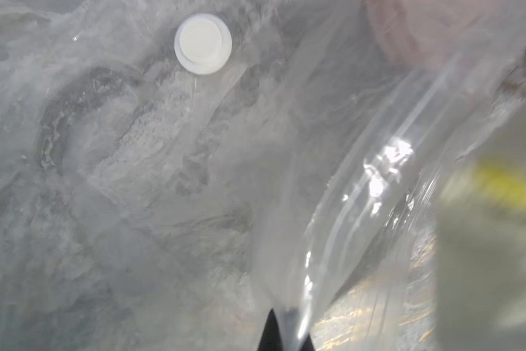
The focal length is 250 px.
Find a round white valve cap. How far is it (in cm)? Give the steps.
Location: (201, 46)
Edges: (203, 13), (203, 74)
Apparent size = 74 - 13 = 61 px
Real size: about 6.0 cm
Depth = focal length * real size / apparent size = 250 * 6.0 / 61 = 24.6 cm
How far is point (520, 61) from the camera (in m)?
0.259
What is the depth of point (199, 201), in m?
0.227
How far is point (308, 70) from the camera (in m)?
0.248
